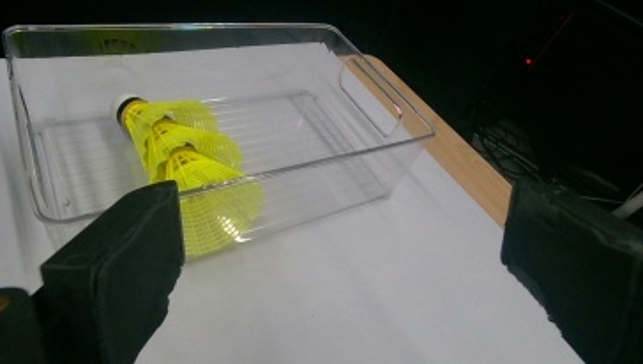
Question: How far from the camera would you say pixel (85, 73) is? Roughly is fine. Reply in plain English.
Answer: It's about 28 centimeters away.

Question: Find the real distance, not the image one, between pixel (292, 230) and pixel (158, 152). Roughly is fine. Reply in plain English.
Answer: Roughly 11 centimeters.

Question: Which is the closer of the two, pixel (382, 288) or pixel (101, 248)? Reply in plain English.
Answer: Pixel (101, 248), I think.

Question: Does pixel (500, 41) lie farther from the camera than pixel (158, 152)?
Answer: yep

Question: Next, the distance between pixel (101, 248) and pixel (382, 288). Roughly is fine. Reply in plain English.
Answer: That's roughly 24 centimeters.

